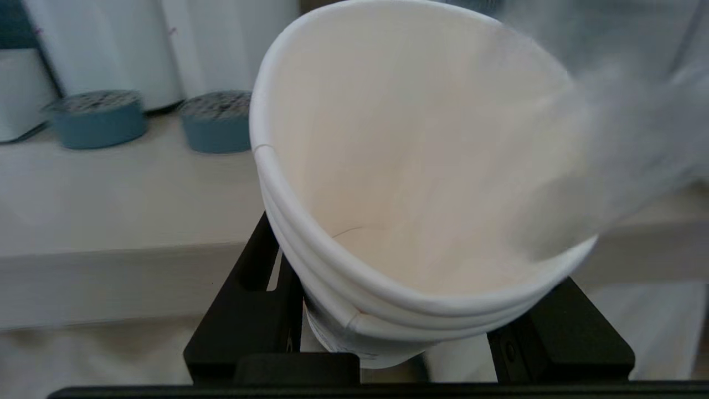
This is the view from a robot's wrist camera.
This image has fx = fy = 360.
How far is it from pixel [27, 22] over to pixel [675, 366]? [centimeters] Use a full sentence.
The distance separating pixel [27, 22] and pixel [675, 366] is roughly 124.3 centimeters.
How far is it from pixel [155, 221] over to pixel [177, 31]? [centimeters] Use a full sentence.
The distance separating pixel [155, 221] and pixel [177, 31] is roughly 31.9 centimeters.
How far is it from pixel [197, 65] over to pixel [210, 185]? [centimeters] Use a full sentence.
The distance separating pixel [197, 65] and pixel [210, 185] is roughly 23.2 centimeters.
